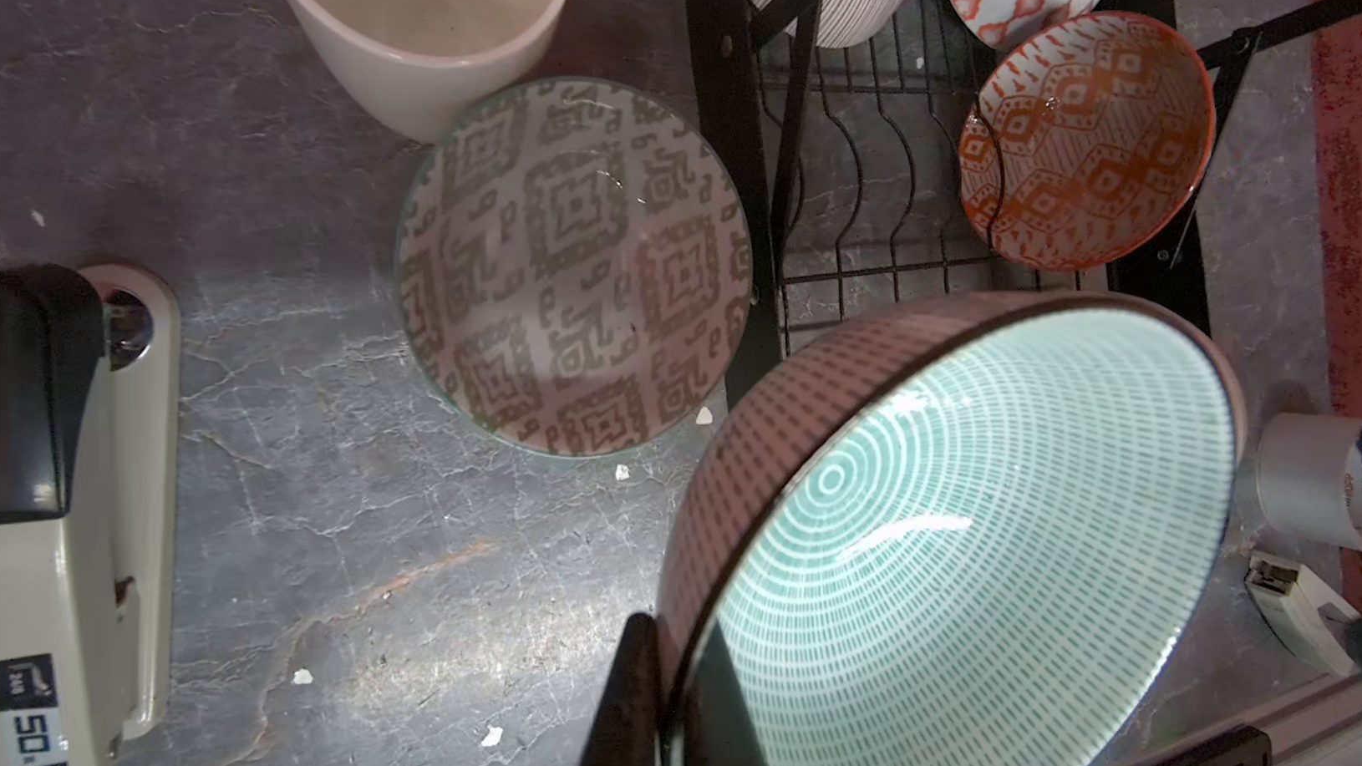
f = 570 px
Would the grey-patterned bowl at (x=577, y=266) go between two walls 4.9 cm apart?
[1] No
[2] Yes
1
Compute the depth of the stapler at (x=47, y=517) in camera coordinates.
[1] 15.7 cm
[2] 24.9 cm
1
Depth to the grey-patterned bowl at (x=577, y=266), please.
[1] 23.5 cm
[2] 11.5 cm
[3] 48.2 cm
1
